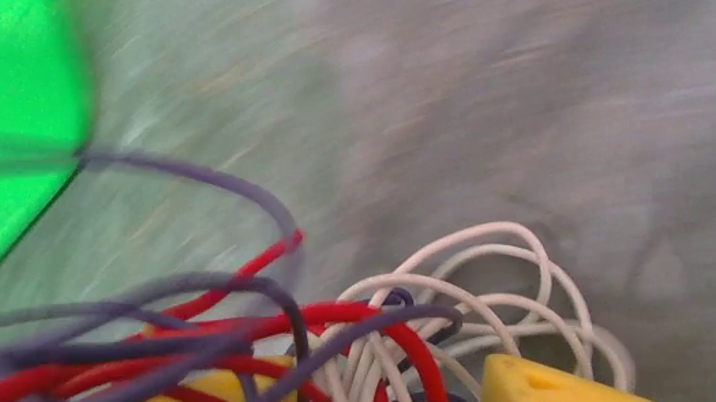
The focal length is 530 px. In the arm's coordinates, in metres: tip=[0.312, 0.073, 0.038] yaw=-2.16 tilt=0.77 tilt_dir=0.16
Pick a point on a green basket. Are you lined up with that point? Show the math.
Green basket: pixel (17, 71)
Where the gripper would land if lowered straight down: (392, 379)
Error right in the image ≈ -0.134 m
Error up in the image ≈ 0.075 m
Image right, in the arm's axes = (cos(yaw), sin(yaw)) = (cos(-2.16), sin(-2.16)) = (-0.556, -0.831)
Image up, in the arm's axes = (-sin(yaw), cos(yaw)) = (0.831, -0.556)
Move = error right × image right + error up × image up = -0.134 × (-0.556, -0.831) + 0.075 × (0.831, -0.556) = (0.137, 0.070) m
Goal = tip + move = (0.312, 0.073) + (0.137, 0.070) = (0.449, 0.143) m
Distance to move = √(0.137² + 0.070²) = 0.154 m
Lined up (within 0.02 m)? 0.154 ≥ 0.02, so no
